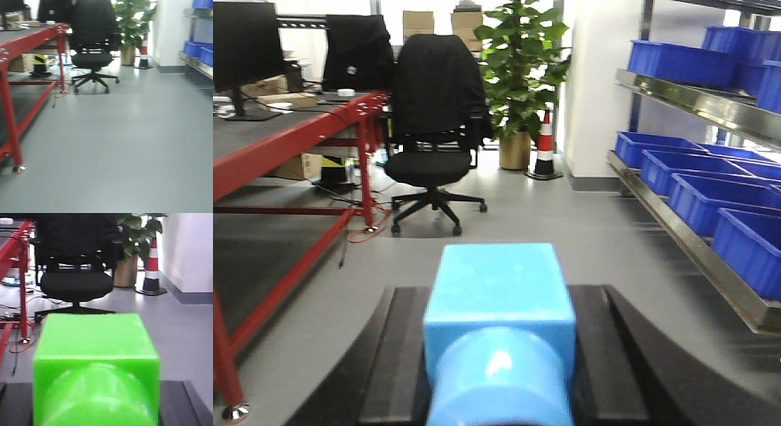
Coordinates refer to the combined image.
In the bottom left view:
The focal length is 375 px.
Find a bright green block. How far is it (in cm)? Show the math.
Pixel: (97, 353)
Endpoints: (33, 406), (159, 406)
Size in pixels = 159 - 33 = 126 px
Physical size ~ 3.1 cm
Distance = focal length * physical size / size in pixels = 375 * 3.1 / 126 = 9.2 cm
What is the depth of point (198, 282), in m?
3.072
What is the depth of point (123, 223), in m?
3.221
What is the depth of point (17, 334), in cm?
254.9
